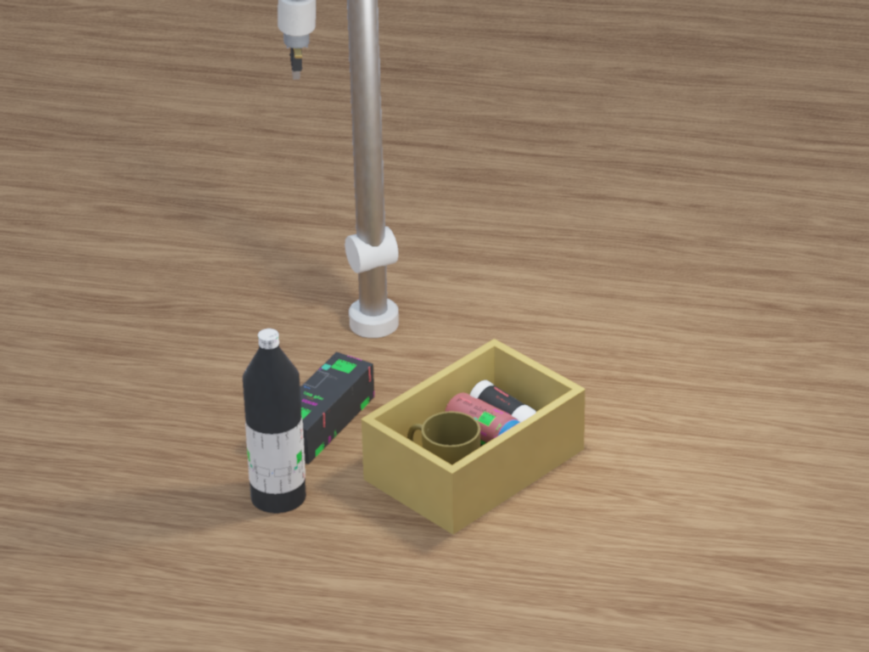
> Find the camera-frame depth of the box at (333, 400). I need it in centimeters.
From the lens, the box at (333, 400) is about 446 centimeters away.
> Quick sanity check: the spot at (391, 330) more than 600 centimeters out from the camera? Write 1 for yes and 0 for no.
0
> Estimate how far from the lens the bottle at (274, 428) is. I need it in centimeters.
In camera coordinates, the bottle at (274, 428) has a depth of 424 centimeters.
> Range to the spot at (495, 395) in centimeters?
The spot at (495, 395) appears at a camera distance of 445 centimeters.
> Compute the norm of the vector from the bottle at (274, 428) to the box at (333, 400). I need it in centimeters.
The 3D distance between the bottle at (274, 428) and the box at (333, 400) comes to 24 centimeters.
